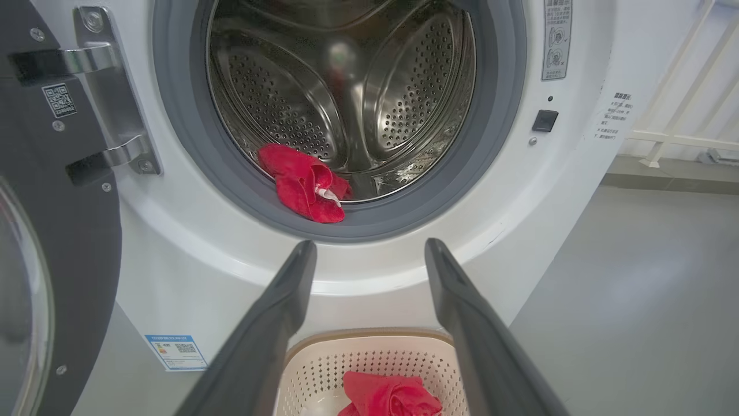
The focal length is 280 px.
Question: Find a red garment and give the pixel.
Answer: (305, 182)

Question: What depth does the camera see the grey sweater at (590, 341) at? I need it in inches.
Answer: no grey sweater in this image

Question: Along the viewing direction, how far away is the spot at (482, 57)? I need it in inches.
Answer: about 10.6 in

